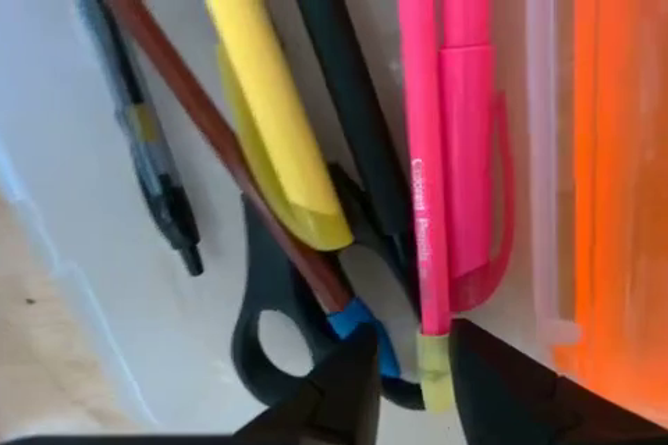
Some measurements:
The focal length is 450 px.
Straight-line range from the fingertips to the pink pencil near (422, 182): 4.1cm.
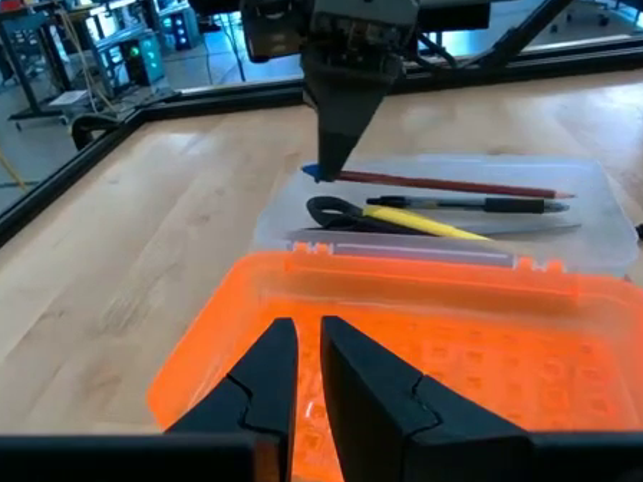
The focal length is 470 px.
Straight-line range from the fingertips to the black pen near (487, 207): 29.2cm.
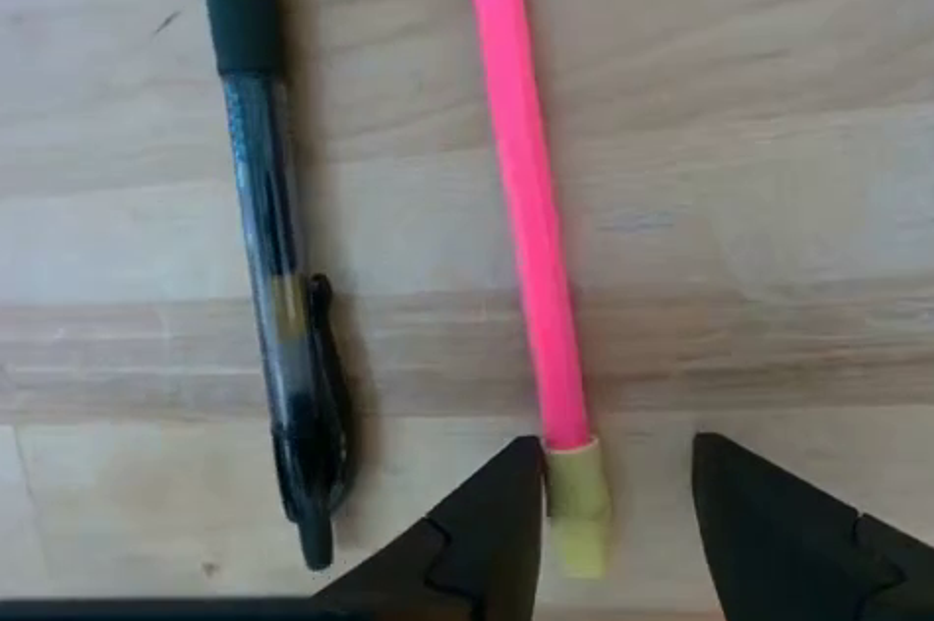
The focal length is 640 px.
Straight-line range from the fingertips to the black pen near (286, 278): 6.0cm.
